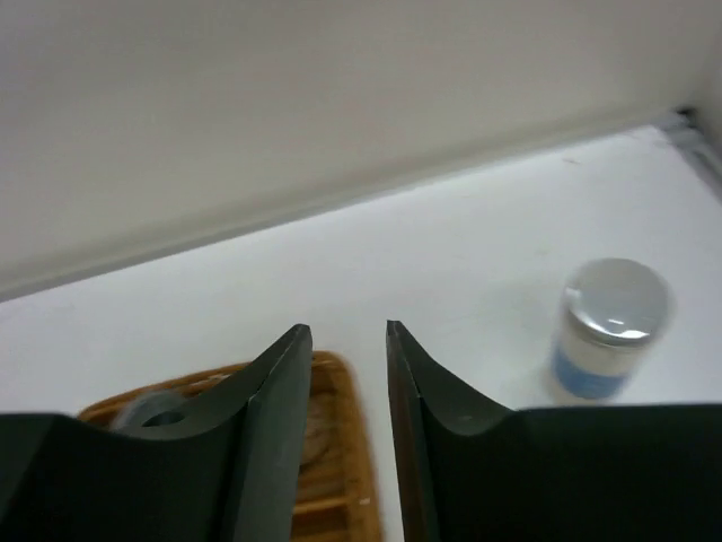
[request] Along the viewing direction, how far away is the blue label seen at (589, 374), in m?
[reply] Maybe 0.307 metres.
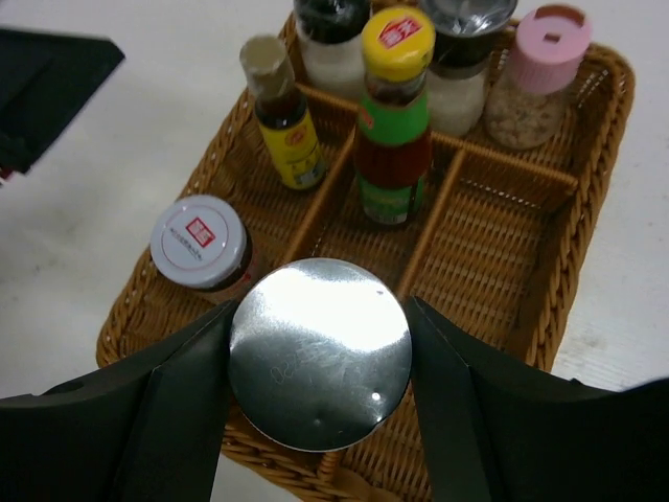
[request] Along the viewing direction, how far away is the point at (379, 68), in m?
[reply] Maybe 0.186 metres.
